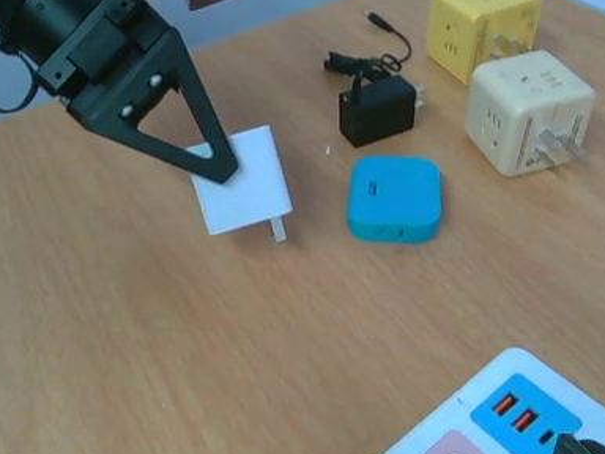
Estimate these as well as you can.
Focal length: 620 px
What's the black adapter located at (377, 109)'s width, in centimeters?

5.4

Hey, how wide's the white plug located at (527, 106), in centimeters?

8.2

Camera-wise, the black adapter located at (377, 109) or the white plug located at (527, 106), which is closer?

white plug

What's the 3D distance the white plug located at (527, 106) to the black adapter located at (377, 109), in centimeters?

9.9

